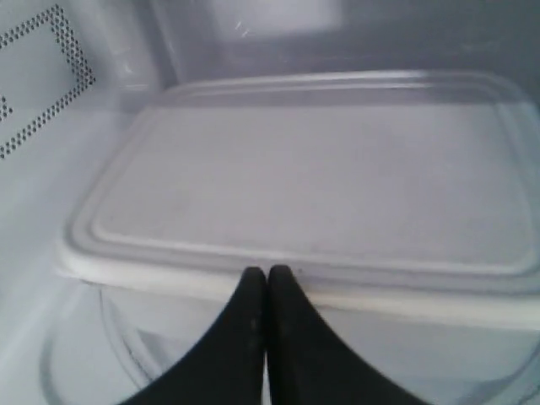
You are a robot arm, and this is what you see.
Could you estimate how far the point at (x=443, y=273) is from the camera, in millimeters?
129 mm, roughly.
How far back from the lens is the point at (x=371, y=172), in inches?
Roughly 6.8 in.
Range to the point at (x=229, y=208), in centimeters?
The depth is 16.8 cm.
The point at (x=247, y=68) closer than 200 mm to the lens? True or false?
false
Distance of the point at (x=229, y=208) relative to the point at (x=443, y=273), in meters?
Approximately 0.082 m.
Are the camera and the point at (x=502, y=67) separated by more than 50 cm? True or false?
false
